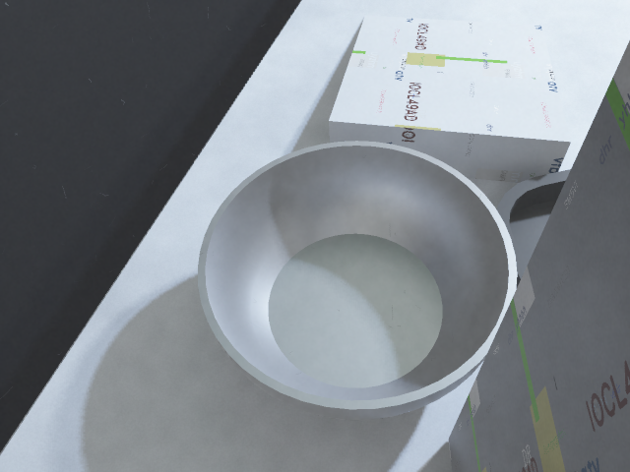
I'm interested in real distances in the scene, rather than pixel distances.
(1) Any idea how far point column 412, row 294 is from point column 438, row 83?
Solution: roughly 137 mm
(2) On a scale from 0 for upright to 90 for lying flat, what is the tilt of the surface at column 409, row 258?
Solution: roughly 89 degrees
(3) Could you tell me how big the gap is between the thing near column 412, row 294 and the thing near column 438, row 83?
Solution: roughly 29 mm
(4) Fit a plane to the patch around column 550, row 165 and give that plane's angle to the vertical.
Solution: roughly 0 degrees
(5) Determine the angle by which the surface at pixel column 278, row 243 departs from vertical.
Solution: roughly 43 degrees
